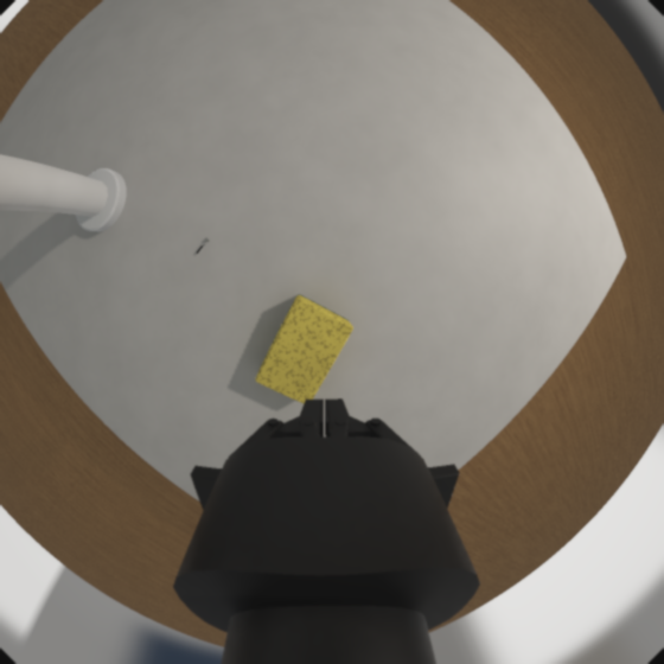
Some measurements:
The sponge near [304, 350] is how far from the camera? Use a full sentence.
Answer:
The scene depth at the sponge near [304, 350] is 0.32 m.
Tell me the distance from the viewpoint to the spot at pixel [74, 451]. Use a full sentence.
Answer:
From the lens, the spot at pixel [74, 451] is about 1.12 m away.
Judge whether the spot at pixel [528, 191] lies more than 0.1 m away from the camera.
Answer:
yes
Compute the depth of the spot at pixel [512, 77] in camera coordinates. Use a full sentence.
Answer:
The spot at pixel [512, 77] appears at a camera distance of 0.28 m.
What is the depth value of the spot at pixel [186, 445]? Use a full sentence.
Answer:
The spot at pixel [186, 445] lies at roughly 0.38 m from the camera.
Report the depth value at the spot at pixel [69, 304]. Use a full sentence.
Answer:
The camera is separated from the spot at pixel [69, 304] by 0.31 m.
